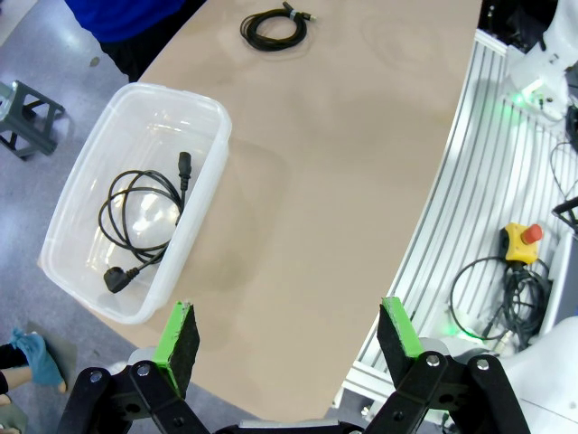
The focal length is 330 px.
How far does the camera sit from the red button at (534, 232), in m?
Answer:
0.540 meters
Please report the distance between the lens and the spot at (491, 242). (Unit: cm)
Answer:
64.6 centimeters
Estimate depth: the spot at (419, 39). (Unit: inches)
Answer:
23.2 inches
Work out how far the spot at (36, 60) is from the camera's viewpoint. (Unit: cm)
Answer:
171.4 centimeters
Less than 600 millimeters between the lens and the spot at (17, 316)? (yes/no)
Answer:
no
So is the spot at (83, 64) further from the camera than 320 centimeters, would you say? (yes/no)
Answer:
no
